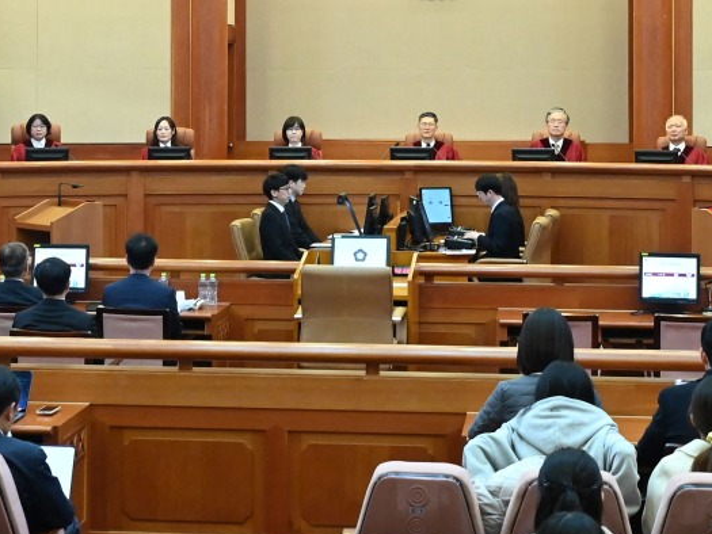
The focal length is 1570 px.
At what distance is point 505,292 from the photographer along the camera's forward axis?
856 centimetres

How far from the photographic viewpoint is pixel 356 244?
9.14m

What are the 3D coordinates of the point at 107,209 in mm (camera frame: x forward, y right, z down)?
(12074, -1884, -438)

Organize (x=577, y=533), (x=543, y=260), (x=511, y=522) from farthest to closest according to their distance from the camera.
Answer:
(x=543, y=260), (x=511, y=522), (x=577, y=533)

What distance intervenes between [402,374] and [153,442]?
3.12 feet

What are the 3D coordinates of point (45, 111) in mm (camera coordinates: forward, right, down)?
(14783, -2881, -1443)

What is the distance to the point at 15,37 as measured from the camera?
48.6ft

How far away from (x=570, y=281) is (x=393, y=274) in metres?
1.01

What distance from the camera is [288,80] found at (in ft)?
52.1

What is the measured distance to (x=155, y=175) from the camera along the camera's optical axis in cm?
1206

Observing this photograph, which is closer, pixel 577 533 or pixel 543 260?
pixel 577 533

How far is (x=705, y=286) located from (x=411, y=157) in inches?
168

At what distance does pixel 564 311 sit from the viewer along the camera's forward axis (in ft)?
27.1

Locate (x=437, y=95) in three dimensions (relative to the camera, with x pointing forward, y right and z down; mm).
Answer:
(15670, 813, -1710)

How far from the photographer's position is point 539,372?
16.5 feet

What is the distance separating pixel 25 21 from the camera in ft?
48.6

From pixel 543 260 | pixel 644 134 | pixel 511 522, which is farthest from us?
pixel 644 134

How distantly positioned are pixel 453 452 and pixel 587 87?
10122mm

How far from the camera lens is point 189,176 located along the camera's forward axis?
39.6 feet

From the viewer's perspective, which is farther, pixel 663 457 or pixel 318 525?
pixel 318 525

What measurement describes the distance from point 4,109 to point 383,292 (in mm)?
7557

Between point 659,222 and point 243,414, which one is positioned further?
point 659,222

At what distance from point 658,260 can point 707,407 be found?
13.3 feet
